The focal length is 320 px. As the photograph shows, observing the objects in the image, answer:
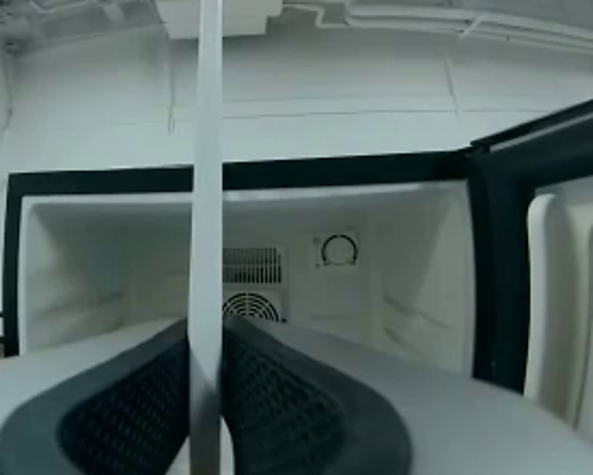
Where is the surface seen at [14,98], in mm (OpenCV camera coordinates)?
(-2733, -1266, 2220)

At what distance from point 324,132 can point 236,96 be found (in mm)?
789

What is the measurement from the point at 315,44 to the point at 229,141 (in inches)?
44.99

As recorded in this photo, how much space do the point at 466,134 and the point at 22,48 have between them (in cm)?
432.3

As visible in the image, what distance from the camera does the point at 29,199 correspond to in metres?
0.23

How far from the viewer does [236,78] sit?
8.056 feet

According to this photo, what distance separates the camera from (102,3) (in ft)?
6.13

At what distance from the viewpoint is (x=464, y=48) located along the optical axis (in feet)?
8.64

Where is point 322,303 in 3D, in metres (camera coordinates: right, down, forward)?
(0.035, 0.086, 0.442)

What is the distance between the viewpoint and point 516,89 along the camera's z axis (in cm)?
270.7

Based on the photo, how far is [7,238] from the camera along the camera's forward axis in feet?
0.75

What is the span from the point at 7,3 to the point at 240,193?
2916 millimetres

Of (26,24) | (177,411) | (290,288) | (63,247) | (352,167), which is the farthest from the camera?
(26,24)

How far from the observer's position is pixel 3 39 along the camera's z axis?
6.329 feet

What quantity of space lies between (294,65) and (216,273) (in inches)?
109.95

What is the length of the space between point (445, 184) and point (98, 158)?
283.6 cm

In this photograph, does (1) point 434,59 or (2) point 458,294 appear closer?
(2) point 458,294

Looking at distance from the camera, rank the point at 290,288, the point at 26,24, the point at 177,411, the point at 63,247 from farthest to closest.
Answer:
the point at 26,24
the point at 290,288
the point at 63,247
the point at 177,411

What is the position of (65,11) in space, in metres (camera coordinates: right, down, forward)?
(-1.931, -1.894, 1.891)

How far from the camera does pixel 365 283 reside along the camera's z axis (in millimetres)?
442

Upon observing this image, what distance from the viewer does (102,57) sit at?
2306 mm

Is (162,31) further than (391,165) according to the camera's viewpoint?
Yes

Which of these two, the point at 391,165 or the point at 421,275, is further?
the point at 421,275
